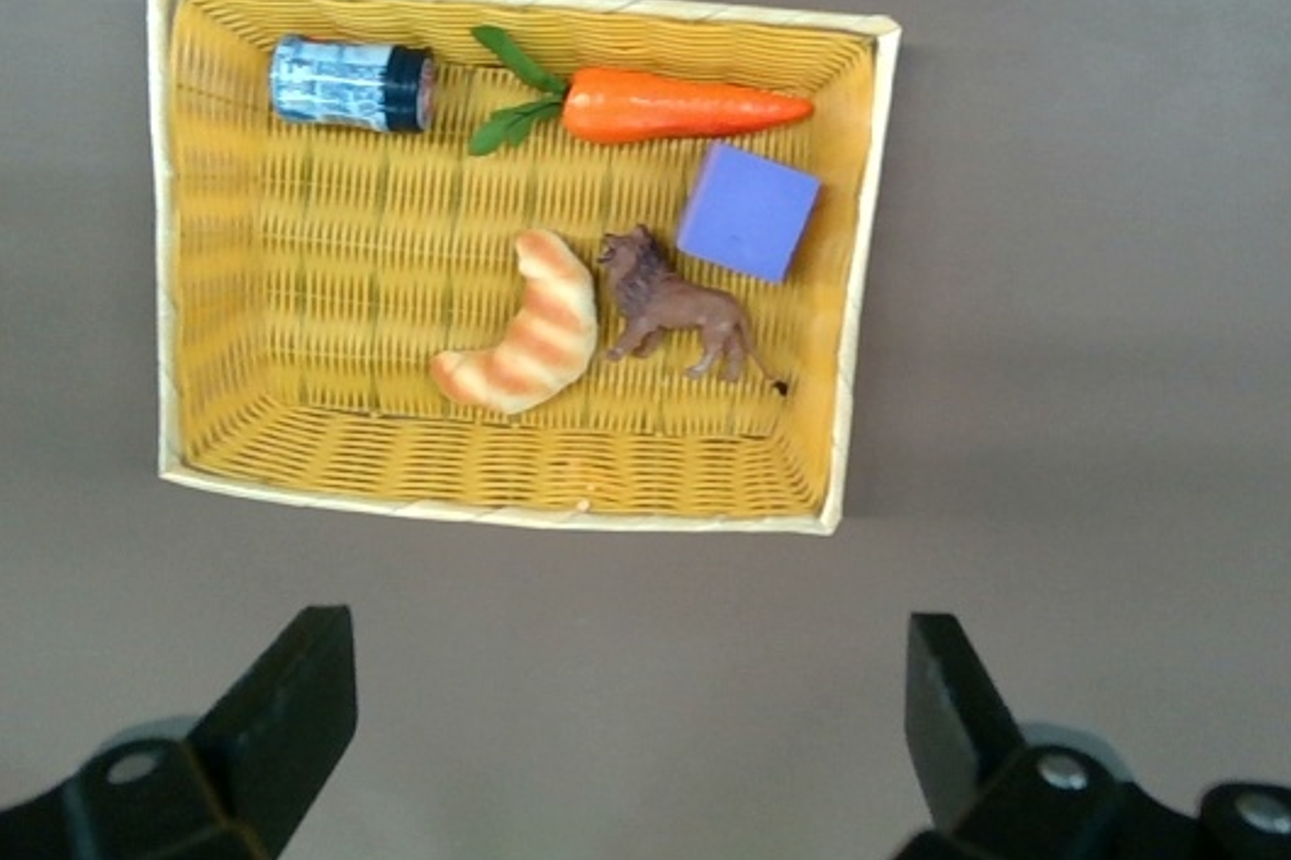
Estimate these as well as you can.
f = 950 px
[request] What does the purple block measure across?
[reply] Approximately 63 mm.
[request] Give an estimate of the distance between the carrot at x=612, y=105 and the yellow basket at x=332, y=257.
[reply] Approximately 197 mm.
